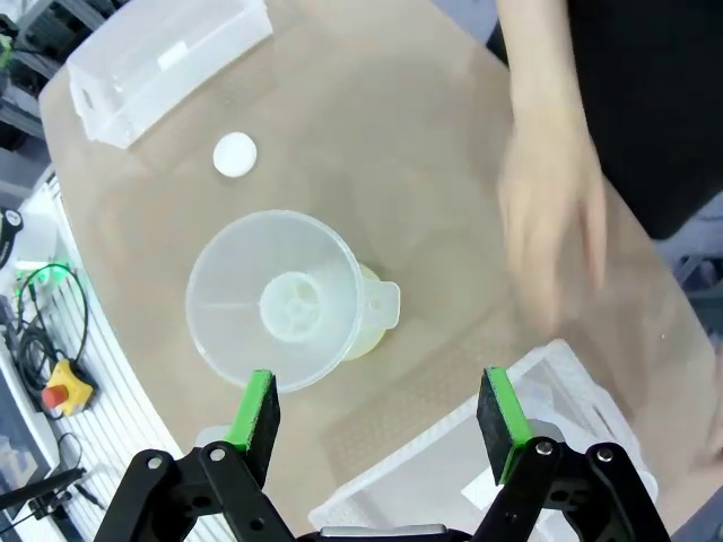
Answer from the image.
Prompt: How far is the spot at pixel x=137, y=250 from me, looking through this camera? Give it in cm. Return JSON.
Response: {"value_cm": 47.6}

Prompt: What is the Euclidean distance between the spot at pixel x=459, y=62 and the spot at pixel x=137, y=250? Give it in cm. Return JSON.
Response: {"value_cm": 46.9}

Prompt: Compute the depth of the spot at pixel x=301, y=172 in camera coordinates. Give it in cm. Return JSON.
Response: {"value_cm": 45.3}

Prompt: please estimate depth for the funnel at x=284, y=303
Give it in cm. Return JSON.
Response: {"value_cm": 26.9}

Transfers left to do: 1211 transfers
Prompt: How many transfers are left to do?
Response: There are 1211 transfers left to do.

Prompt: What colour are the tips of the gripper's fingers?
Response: The tips of the gripper's fingers are bright green.

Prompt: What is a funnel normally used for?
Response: A funnel is normally used for pouring liquid or powder into a container with a narrow opening.

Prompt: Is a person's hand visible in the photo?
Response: Yes, a hand is visible.

